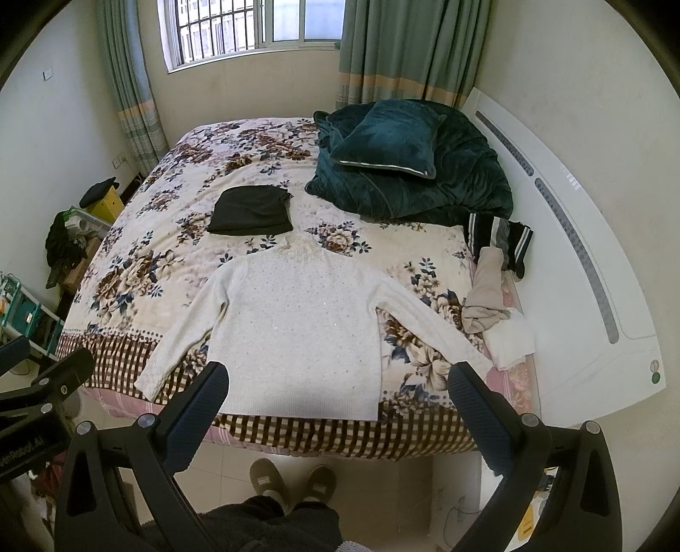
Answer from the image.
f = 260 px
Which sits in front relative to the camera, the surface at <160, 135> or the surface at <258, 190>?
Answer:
surface at <258, 190>
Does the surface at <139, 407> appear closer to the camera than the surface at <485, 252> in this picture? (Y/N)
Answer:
Y
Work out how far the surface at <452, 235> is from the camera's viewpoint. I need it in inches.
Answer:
37.9
